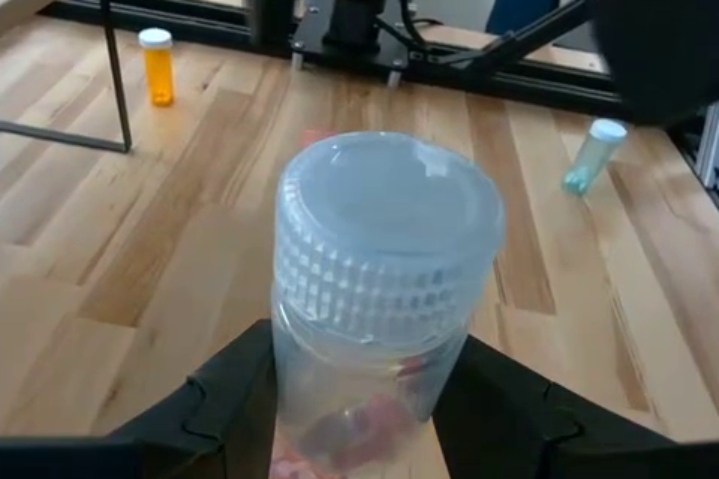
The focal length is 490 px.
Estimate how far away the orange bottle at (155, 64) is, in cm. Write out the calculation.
True size ≈ 6.5 cm
Opposite edges: (155, 28), (157, 105)
Apparent size = sqrt((157 - 155)^2 + (105 - 28)^2) = 77 px
Distance = focal length * true size / apparent size = 490 * 6.5 / 77 = 41.4 cm
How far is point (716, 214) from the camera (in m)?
0.439
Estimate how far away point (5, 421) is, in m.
0.242
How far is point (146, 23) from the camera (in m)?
0.543
